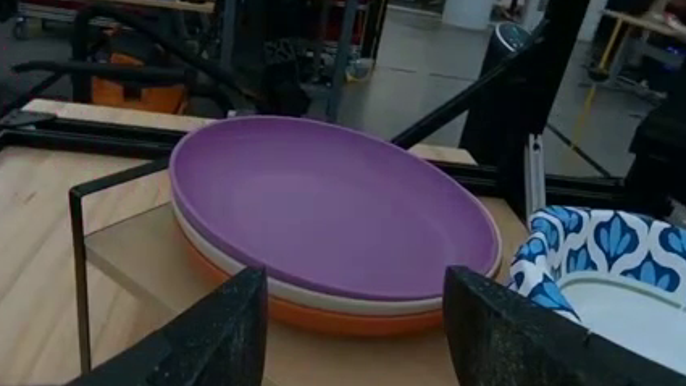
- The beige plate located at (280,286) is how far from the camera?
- 23.7 centimeters.
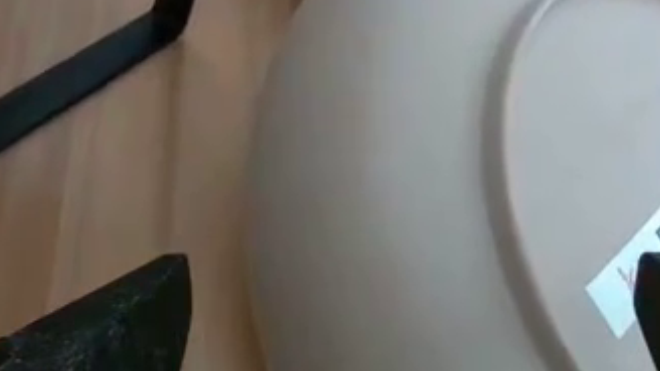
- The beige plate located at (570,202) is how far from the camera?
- 12.5 centimeters.
